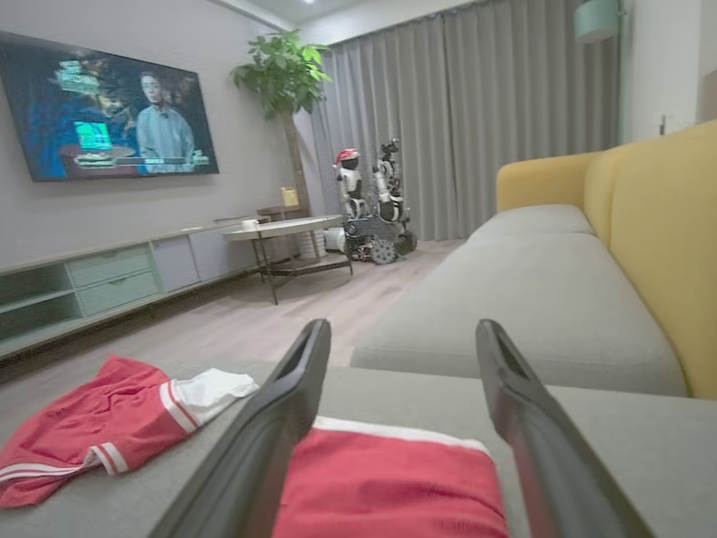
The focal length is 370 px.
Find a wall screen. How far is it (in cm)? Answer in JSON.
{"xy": [106, 112], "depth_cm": 208.6}
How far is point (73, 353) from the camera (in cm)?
185.8
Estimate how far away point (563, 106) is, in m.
3.137
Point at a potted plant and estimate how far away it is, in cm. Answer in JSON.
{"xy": [284, 76], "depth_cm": 310.7}
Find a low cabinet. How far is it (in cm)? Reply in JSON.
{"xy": [67, 277], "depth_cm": 174.4}
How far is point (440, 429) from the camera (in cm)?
37.0
